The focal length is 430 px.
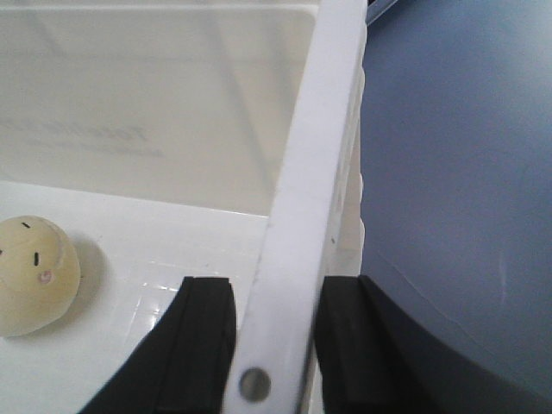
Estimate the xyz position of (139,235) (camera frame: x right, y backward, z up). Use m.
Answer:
(-0.113, -0.355, -0.035)

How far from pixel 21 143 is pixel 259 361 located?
13.20 inches

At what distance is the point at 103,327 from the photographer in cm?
32.2

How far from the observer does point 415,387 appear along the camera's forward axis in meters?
0.063

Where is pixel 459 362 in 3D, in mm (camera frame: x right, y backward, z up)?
(30, -71, -28)

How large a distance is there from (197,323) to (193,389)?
0.69 inches

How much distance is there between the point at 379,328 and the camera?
8.3 cm

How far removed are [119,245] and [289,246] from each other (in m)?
0.290

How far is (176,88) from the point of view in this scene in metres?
0.216

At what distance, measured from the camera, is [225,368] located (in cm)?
7.9

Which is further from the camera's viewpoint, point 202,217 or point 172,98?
point 202,217

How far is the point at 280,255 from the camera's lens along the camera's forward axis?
9.6cm

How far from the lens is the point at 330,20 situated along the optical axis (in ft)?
0.424

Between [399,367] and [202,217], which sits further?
[202,217]

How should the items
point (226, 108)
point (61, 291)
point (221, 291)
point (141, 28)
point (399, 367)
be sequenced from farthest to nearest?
1. point (61, 291)
2. point (226, 108)
3. point (141, 28)
4. point (221, 291)
5. point (399, 367)

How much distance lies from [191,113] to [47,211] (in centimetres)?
22.6

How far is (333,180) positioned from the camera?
0.347 ft

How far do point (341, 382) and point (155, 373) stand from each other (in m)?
0.031

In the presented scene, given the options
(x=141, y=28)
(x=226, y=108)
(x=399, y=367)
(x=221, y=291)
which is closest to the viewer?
(x=399, y=367)

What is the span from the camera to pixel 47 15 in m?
0.191

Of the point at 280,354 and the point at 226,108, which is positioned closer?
the point at 280,354

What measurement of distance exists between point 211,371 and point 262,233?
270 mm

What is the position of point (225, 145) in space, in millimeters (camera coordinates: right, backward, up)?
(-32, -271, 30)
